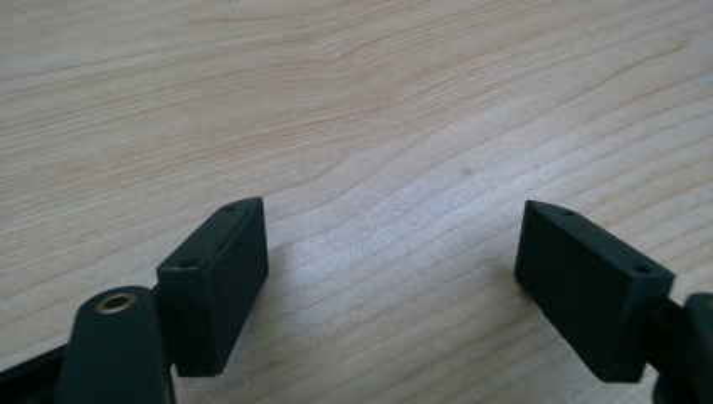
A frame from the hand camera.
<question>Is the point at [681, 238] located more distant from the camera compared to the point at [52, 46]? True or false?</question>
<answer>false</answer>
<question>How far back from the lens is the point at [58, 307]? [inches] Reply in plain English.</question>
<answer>It's 4.1 in away.</answer>
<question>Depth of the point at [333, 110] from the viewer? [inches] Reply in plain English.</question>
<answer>Its depth is about 5.4 in.</answer>
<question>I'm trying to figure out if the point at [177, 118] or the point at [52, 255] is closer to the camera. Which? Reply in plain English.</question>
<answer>The point at [52, 255] is closest.</answer>
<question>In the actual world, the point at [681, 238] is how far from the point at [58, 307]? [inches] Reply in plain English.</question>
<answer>It's about 7.4 in.</answer>
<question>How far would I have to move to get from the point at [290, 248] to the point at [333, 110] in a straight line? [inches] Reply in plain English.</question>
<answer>I'd say 2.2 in.</answer>
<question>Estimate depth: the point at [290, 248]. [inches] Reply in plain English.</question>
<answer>Roughly 4.4 in from the viewpoint.</answer>
